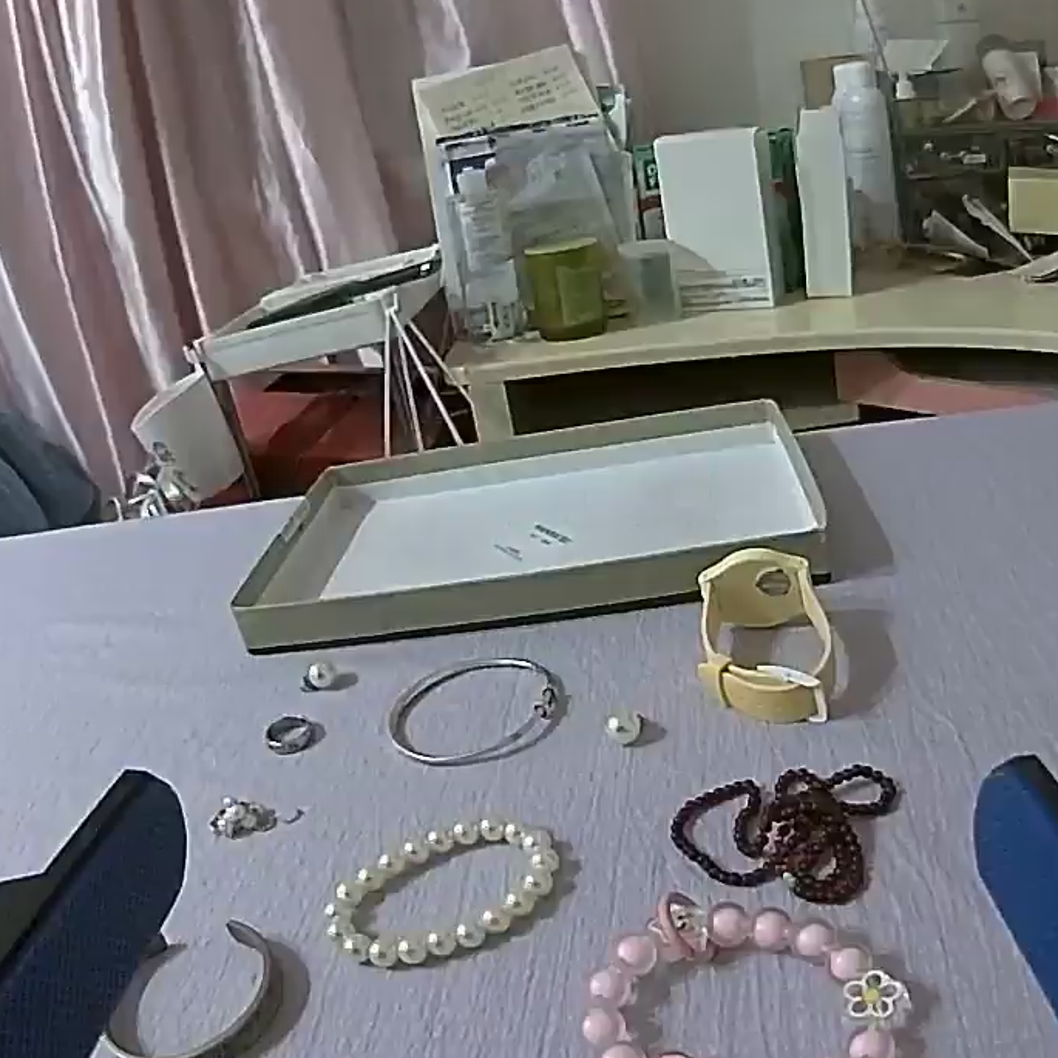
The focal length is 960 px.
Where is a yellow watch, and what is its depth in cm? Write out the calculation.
Position in the image: (759, 587)
Opposite edges: (702, 635), (833, 637)
Size in the image = sqrt((833 - 702)^2 + (637 - 635)^2) = 131 px
Physical size: about 5.7 cm
Distance from the camera = focal length * physical size / size in the image = 960 * 5.7 / 131 = 41.8 cm
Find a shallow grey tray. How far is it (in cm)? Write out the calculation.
Position in the image: (596, 518)
Opposite edges: (252, 568), (816, 486)
Size in the image = sqrt((816 - 252)^2 + (568 - 486)^2) = 570 px
Physical size: about 31.6 cm
Distance from the camera = focal length * physical size / size in the image = 960 * 31.6 / 570 = 53.2 cm
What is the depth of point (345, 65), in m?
1.13
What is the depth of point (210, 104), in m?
1.16
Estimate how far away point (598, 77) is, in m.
1.12
